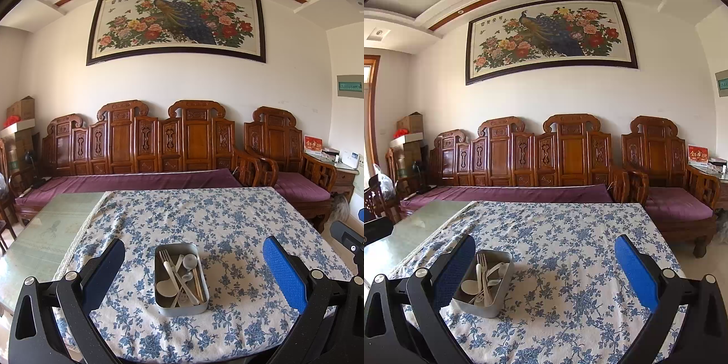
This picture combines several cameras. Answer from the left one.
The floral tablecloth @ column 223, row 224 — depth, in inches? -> about 25.5 inches
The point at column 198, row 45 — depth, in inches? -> about 49.3 inches
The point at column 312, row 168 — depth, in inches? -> about 53.1 inches
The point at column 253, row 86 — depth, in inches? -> about 55.5 inches
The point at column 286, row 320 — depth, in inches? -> about 10.0 inches
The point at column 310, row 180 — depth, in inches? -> about 54.1 inches
